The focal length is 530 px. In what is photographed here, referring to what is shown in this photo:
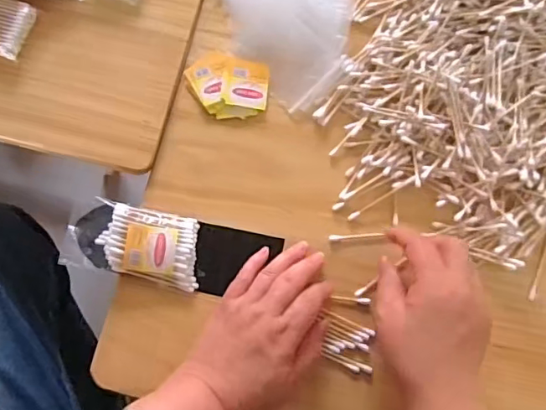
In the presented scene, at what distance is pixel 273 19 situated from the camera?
0.507 m

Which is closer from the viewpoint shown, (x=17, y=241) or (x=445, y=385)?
(x=445, y=385)

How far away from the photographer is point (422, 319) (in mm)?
400

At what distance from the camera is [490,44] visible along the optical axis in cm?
52.1

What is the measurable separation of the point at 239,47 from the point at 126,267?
0.235 m

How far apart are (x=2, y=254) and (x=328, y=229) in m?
0.322

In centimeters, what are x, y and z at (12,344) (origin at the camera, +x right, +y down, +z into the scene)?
(-23.7, 12.6, 46.3)

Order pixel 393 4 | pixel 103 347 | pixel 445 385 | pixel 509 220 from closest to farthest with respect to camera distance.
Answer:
pixel 445 385 → pixel 103 347 → pixel 509 220 → pixel 393 4

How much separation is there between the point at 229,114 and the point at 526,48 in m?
0.286

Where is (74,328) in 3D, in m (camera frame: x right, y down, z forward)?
(-0.236, 0.144, 0.608)

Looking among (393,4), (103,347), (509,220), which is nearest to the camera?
(103,347)

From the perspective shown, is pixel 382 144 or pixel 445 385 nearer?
pixel 445 385

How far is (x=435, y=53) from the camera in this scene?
0.522 m

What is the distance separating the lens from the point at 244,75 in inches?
19.68

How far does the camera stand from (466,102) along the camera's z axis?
1.670 feet

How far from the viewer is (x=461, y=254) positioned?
43.2 cm

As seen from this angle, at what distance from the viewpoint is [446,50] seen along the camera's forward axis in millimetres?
526

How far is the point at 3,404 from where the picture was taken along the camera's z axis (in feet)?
1.393

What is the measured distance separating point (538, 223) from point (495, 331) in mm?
102

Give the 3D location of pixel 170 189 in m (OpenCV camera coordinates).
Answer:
(-0.094, -0.014, 0.466)

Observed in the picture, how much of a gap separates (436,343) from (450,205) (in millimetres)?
150

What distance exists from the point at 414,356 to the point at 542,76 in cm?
30.0
